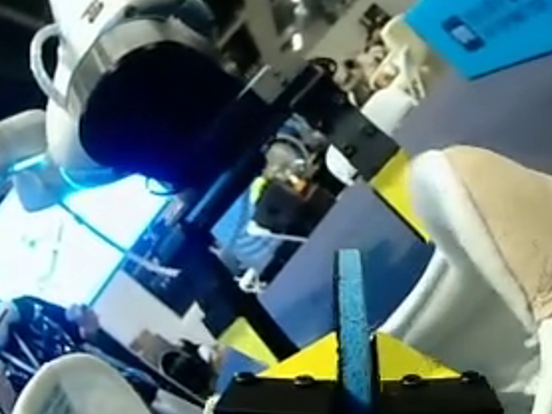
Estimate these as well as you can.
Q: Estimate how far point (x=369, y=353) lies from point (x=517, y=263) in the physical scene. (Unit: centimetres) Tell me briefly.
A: The straight-line distance between point (x=517, y=263) and point (x=369, y=353) is 5.0 centimetres.
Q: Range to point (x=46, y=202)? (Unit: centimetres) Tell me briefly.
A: Point (x=46, y=202) has a depth from the camera of 62.6 centimetres.
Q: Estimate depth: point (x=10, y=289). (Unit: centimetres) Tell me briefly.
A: Along the camera's viewing axis, point (x=10, y=289) is 169.0 centimetres out.
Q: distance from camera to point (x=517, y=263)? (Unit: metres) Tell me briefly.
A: The camera is separated from point (x=517, y=263) by 0.064 metres.
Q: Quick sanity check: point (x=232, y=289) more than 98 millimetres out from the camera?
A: yep
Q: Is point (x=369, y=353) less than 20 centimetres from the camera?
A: yep
